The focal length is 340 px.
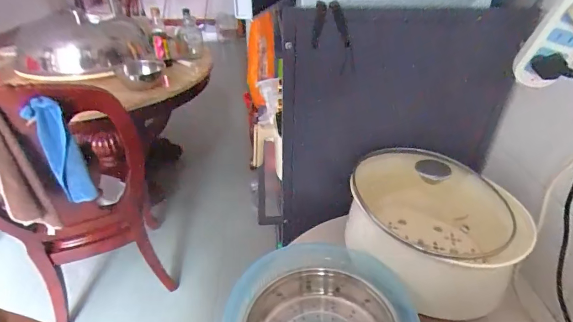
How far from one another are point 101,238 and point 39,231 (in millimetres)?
227

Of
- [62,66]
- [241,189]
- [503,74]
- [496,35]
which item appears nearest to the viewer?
[496,35]

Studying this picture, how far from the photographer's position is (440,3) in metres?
0.560

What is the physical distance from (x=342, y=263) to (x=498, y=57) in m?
0.495

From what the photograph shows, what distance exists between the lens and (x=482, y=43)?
0.629m

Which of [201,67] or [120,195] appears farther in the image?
[201,67]

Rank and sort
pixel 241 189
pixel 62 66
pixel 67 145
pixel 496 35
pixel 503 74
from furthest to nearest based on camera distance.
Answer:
1. pixel 241 189
2. pixel 62 66
3. pixel 67 145
4. pixel 503 74
5. pixel 496 35

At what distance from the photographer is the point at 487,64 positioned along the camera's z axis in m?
0.667

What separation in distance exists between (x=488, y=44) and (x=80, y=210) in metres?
1.199

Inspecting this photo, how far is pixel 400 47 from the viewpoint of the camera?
1.995ft

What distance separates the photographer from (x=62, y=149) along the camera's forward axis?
899 mm

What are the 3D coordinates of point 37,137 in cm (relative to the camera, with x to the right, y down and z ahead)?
(-63.8, -6.1, 87.5)

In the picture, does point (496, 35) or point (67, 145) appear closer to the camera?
point (496, 35)

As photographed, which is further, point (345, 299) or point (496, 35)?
point (496, 35)

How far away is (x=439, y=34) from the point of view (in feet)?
1.996

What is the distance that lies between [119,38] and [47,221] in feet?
3.255

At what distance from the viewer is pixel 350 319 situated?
0.526m

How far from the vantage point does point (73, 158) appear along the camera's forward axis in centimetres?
93.2

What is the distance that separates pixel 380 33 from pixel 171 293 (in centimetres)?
153.6

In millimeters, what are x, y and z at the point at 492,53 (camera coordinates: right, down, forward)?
(391, -205, 647)

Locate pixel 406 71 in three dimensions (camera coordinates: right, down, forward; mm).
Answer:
(237, -176, 671)

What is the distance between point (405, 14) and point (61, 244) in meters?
1.289

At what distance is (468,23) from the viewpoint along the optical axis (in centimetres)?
59.6
